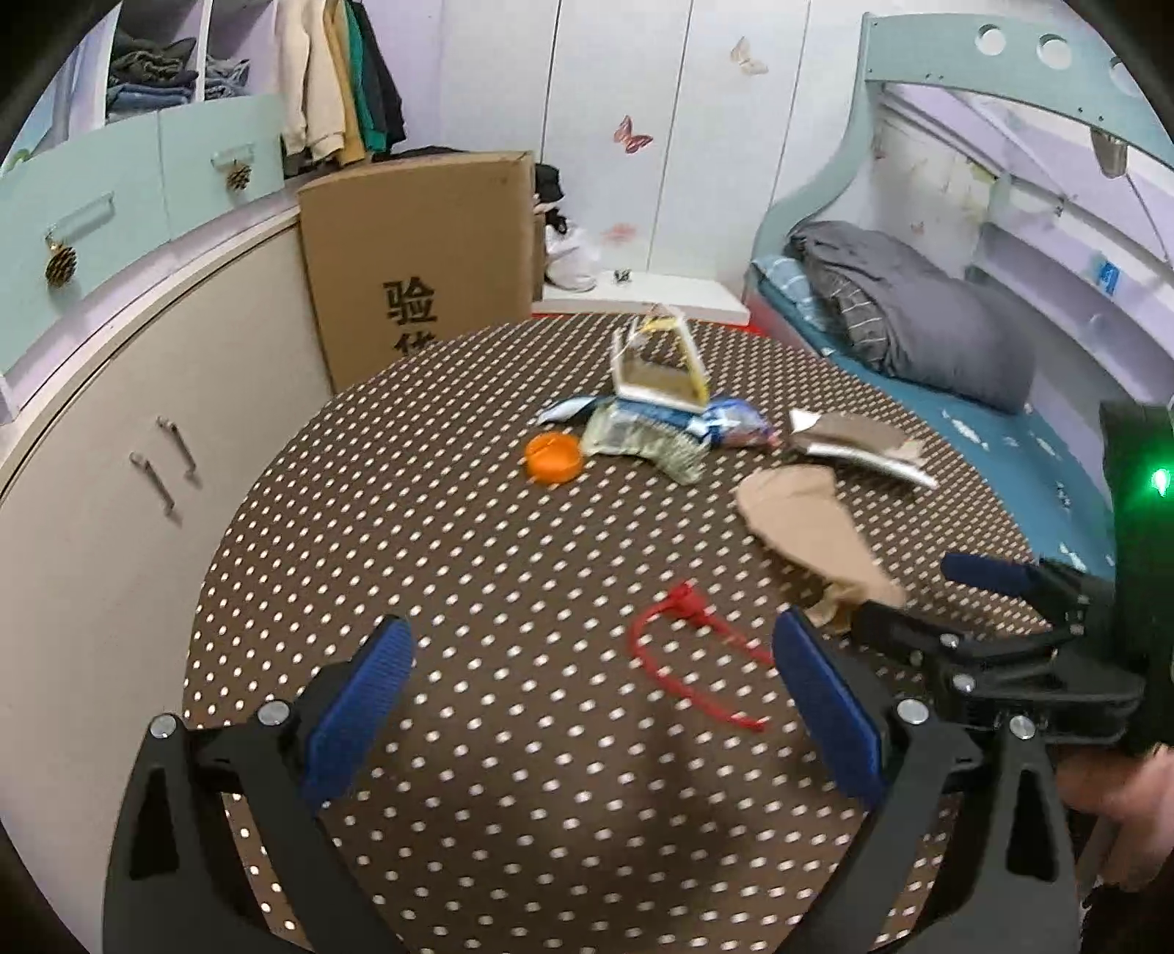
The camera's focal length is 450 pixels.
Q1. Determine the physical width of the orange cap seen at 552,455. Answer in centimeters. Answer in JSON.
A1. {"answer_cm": 3}

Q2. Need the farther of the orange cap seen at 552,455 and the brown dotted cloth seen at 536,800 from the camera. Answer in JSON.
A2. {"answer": "orange cap"}

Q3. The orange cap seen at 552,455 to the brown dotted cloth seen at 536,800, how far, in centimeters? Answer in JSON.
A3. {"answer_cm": 17}

